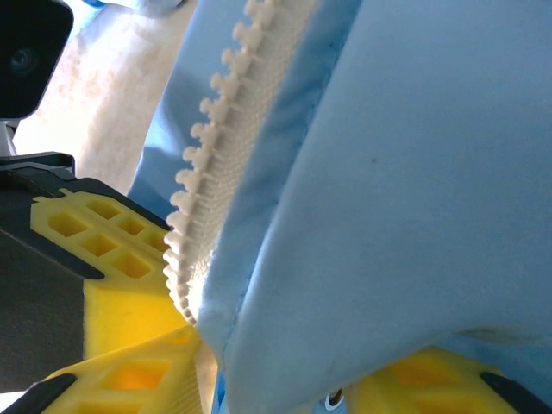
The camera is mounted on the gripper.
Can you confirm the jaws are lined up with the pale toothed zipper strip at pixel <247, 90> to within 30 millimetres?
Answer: no
